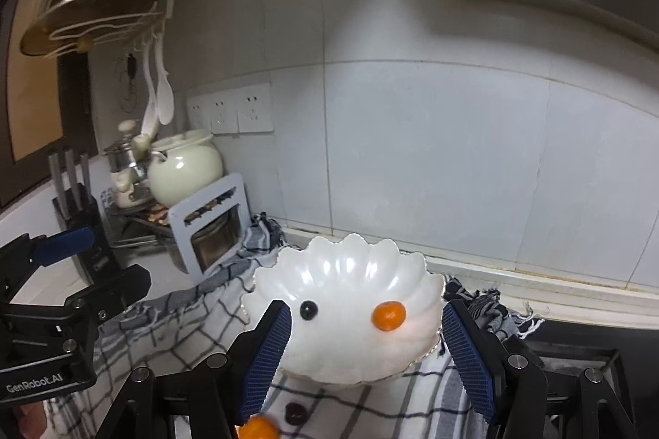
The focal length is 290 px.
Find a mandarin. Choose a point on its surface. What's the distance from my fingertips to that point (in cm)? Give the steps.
Where the fingertips would meet: pixel (368, 305), depth ≈ 12.9 cm
Mandarin: pixel (388, 315), depth ≈ 37.3 cm
Forward = object depth − fingertip depth = 37.3 − 12.9 = 24.4 cm
Right of the fingertips ≈ 2.9 cm
Down from the fingertips ≈ 8.4 cm
Straight-line distance = √(forward² + right² + down²) = √(24.4² + 2.9² + 8.4²) = 26.0 cm
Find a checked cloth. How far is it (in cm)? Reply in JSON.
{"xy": [408, 408], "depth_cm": 28.5}
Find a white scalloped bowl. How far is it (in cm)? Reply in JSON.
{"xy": [349, 274], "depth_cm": 48.0}
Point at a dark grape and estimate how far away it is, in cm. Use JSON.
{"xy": [294, 413], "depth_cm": 26.2}
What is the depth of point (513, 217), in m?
0.403
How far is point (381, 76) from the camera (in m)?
0.373
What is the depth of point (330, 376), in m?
0.317
